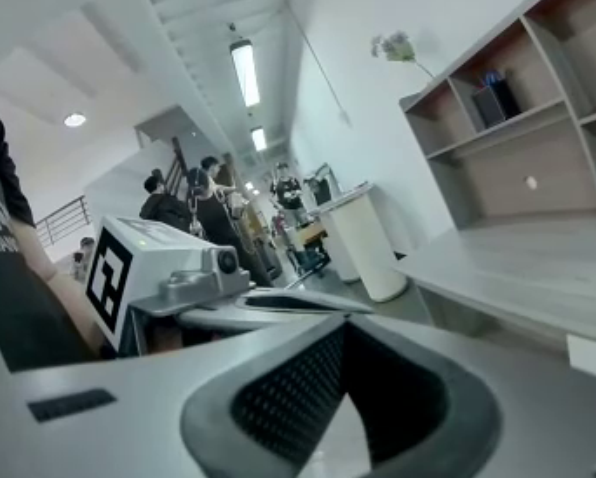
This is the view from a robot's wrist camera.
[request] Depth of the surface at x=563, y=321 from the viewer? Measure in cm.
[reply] 28.4 cm.
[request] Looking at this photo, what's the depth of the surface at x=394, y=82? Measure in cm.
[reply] 105.4 cm.
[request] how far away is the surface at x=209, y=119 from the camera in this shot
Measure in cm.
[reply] 304.1 cm.
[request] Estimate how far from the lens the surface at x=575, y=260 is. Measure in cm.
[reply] 36.1 cm.
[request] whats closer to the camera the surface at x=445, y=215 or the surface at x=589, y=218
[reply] The surface at x=589, y=218.
